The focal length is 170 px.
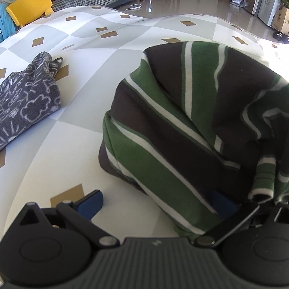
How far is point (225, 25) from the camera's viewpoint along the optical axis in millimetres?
442

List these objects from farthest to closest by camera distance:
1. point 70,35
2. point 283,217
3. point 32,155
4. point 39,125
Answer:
point 70,35
point 39,125
point 32,155
point 283,217

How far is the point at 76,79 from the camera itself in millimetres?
257

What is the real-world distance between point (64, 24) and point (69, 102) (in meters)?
0.546

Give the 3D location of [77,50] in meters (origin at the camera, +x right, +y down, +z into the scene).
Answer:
(-0.156, -0.216, 0.315)

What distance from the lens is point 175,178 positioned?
0.115 m

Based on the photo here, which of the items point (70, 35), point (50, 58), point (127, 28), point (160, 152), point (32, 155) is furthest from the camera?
point (70, 35)

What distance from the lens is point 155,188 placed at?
4.63 inches

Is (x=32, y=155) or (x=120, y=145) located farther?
(x=32, y=155)

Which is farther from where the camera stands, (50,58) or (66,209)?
(50,58)

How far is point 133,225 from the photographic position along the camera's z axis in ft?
0.456

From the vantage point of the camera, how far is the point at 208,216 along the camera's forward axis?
0.112 metres

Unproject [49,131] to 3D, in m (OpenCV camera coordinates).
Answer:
(-0.133, -0.019, 0.203)

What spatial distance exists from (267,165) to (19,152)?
0.924ft

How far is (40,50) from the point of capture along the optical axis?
0.433 m

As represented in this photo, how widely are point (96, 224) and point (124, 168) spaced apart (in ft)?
0.222

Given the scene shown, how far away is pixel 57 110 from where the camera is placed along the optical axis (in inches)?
8.74

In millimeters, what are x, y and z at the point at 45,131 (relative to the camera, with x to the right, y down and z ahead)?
(-140, -19, 203)

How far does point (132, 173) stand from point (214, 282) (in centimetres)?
9.6

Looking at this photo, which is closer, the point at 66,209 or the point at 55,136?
the point at 66,209

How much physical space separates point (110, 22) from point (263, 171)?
2.533 ft

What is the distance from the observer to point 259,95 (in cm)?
7.8

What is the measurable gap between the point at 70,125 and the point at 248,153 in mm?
203
